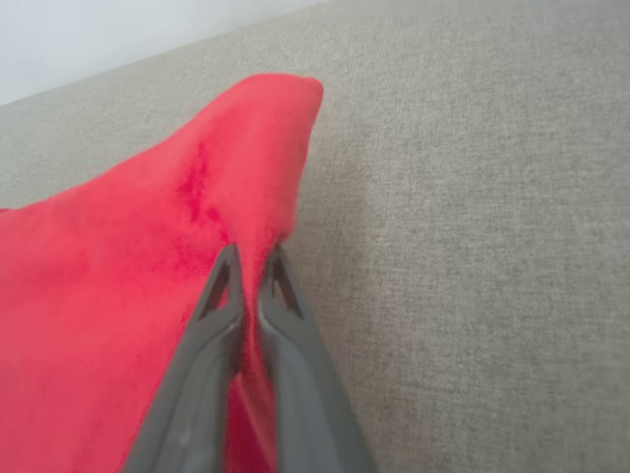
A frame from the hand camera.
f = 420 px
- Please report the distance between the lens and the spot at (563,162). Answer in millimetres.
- 148 millimetres.
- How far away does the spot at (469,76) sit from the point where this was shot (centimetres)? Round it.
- 19 centimetres.
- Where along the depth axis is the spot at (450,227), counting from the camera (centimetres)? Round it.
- 15 centimetres.
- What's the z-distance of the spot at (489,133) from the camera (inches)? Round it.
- 7 inches.
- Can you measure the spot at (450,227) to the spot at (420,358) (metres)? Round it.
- 0.05 metres.
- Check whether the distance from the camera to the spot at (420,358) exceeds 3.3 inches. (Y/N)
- Y.
